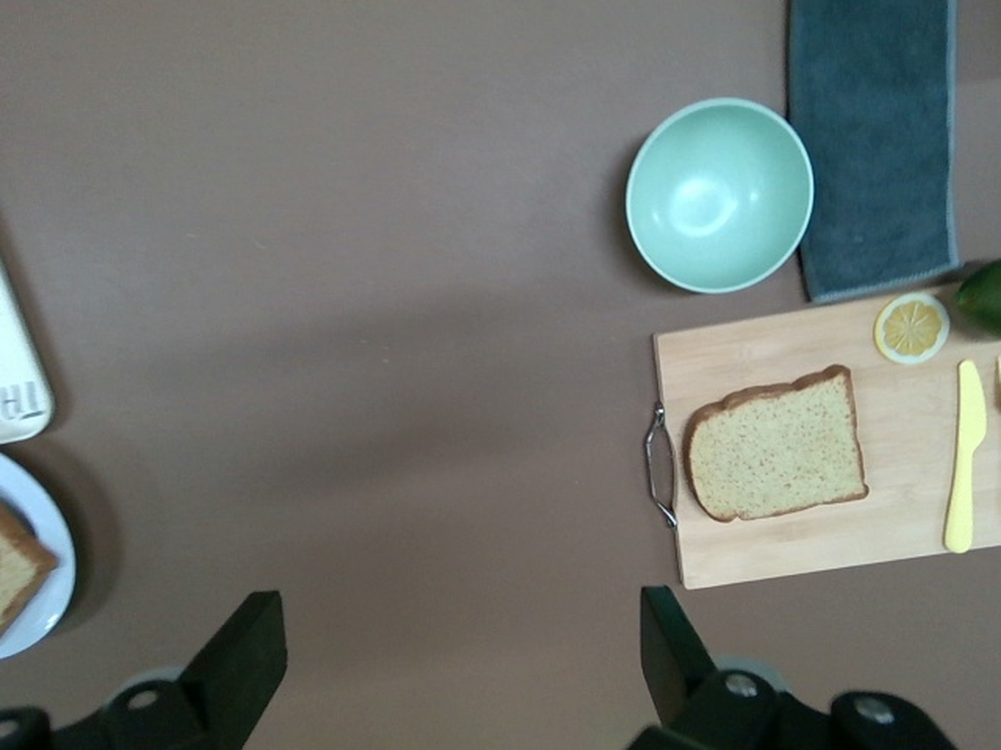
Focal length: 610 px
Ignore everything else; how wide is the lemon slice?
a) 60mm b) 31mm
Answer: a)
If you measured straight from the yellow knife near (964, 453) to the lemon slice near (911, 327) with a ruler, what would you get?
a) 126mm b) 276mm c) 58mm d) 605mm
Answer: a)
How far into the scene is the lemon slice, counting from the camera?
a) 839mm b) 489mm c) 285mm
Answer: b)
